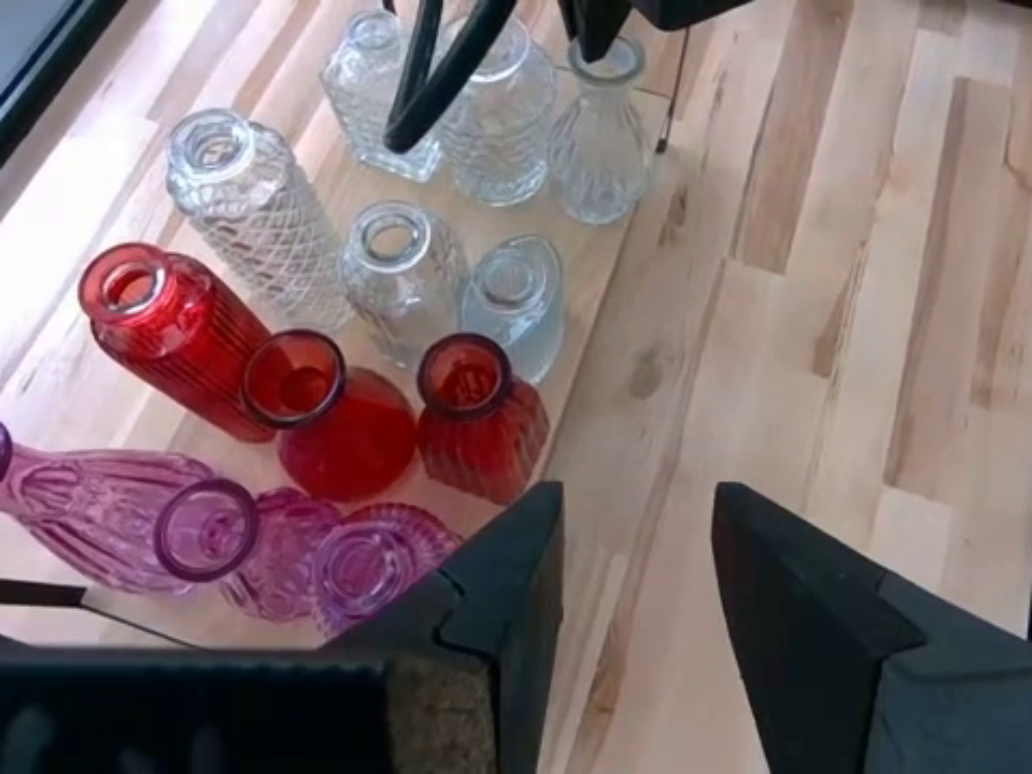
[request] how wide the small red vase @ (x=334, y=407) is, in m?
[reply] 0.056 m
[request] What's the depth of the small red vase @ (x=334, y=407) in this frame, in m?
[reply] 0.282 m
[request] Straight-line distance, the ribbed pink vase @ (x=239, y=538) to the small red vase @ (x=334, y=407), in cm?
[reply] 6.1 cm
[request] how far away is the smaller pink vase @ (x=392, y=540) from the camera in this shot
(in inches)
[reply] 9.8 in
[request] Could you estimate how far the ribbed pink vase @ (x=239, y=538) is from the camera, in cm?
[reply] 24.9 cm
